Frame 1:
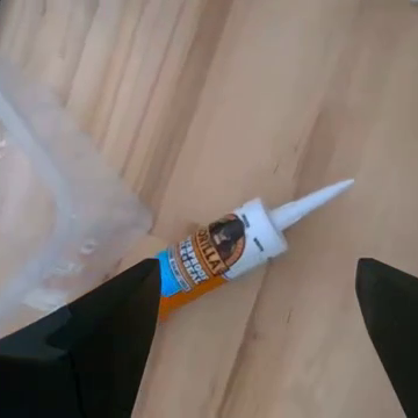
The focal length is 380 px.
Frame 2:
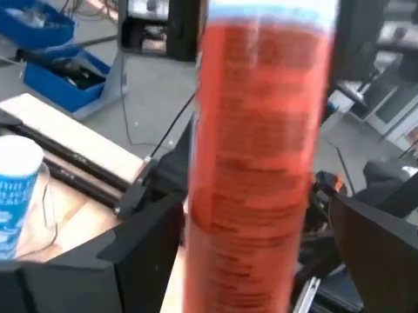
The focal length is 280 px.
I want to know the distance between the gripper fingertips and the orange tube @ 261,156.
roughly 3 cm
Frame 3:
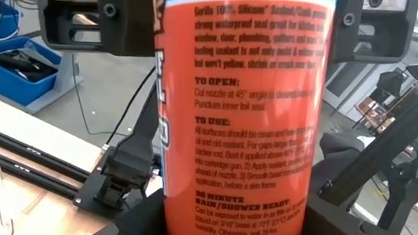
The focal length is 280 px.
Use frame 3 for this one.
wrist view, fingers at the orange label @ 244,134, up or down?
up
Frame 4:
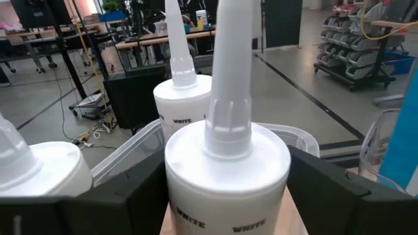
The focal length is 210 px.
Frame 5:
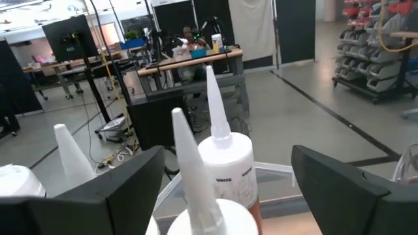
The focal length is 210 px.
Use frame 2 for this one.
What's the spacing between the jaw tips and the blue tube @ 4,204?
roughly 33 cm
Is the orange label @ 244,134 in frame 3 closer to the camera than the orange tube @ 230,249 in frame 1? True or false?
true
